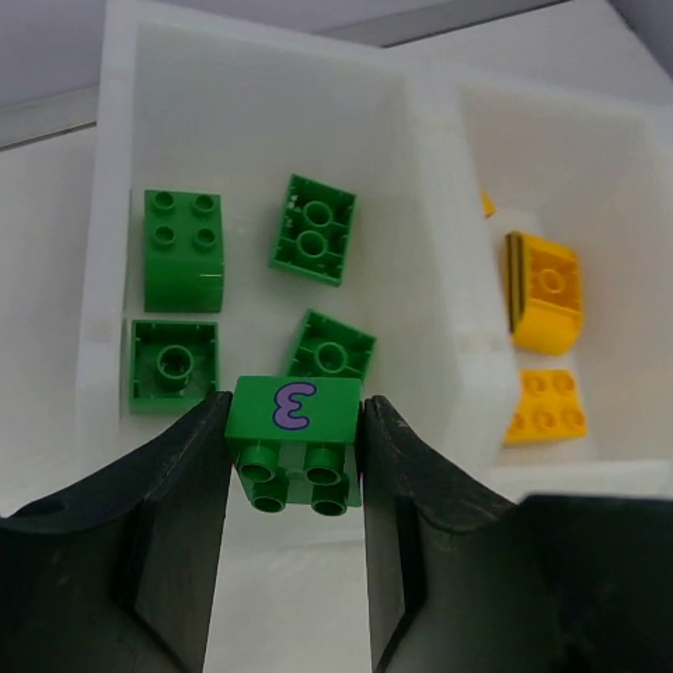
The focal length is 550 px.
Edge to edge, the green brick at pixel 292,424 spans 3 cm.
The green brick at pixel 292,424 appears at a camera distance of 13 cm.
